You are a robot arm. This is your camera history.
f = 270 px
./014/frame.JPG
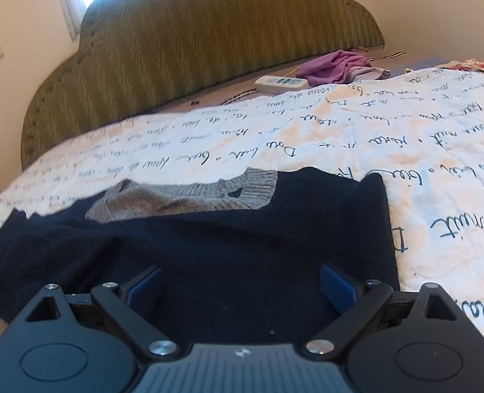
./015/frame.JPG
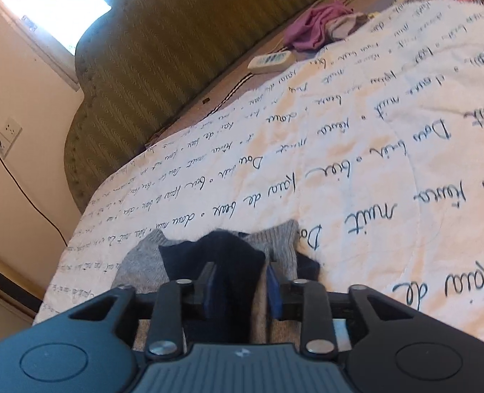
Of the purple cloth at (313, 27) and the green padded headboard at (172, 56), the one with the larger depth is the green padded headboard.
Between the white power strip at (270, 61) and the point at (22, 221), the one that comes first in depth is the white power strip at (270, 61).
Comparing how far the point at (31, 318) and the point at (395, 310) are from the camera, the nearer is the point at (395, 310).
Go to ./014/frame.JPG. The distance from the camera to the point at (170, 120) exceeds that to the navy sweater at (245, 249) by 33 cm.
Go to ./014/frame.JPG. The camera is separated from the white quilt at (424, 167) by 19 cm.
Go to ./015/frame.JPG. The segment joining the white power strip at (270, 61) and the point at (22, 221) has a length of 114 cm.
